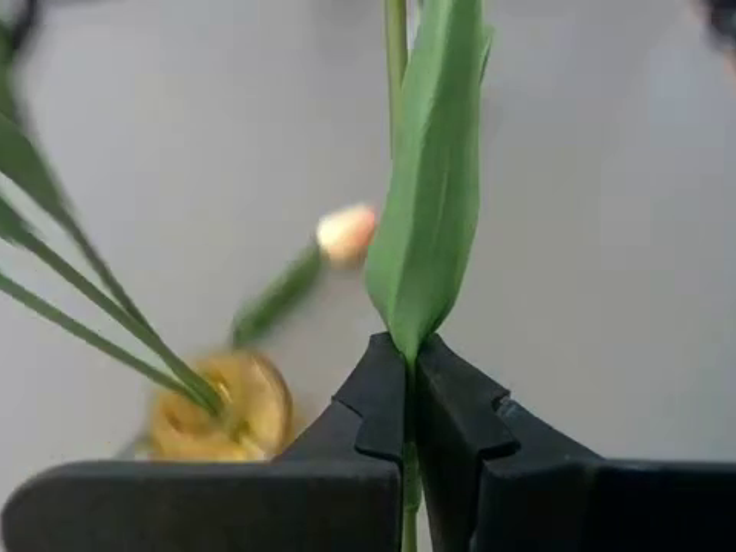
Input: How much is the distance from the stem at (410, 347) to the long leaf at (433, 200) in cm? No need to be exact.
Output: 3
Input: How much is the distance from the spot at pixel (292, 296) to the spot at pixel (246, 195) in cm? No need to be exact.
Output: 11
Input: How much is the distance from the spot at pixel (629, 88) to the spot at pixel (566, 414) in cm? No need to be exact.
Output: 29
Input: How much is the distance from the spot at pixel (244, 258) to the spot at pixel (316, 338) in cm? No need to be exact.
Output: 9
Input: Estimate the distance between the camera and the stem at (410, 347). I need it in cm. No need to be exact.
Output: 9
Input: Depth to the spot at pixel (316, 338), please. I need it in cm. No need to be exact.
Output: 33
Input: Tell me the distance from the camera to the long leaf at (433, 200). I need it in cm. No need to be exact.
Output: 10
